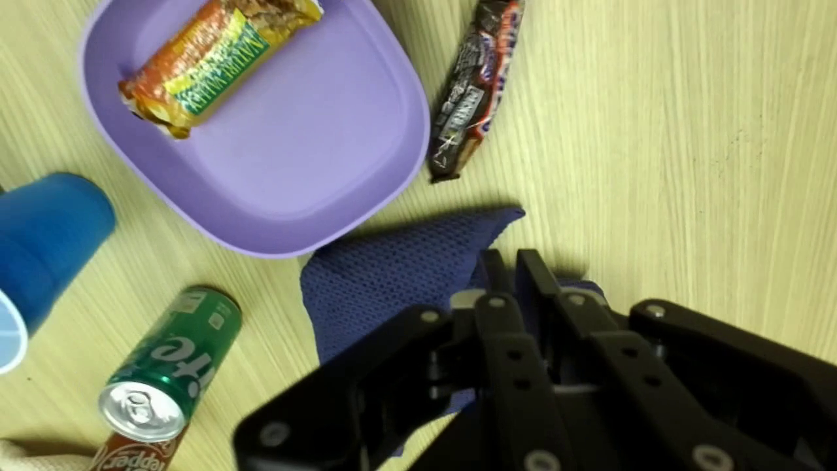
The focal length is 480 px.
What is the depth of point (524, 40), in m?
0.288
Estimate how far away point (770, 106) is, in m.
0.301
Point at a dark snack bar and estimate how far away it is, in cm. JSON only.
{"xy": [474, 91], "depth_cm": 28.9}
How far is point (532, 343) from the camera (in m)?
0.104
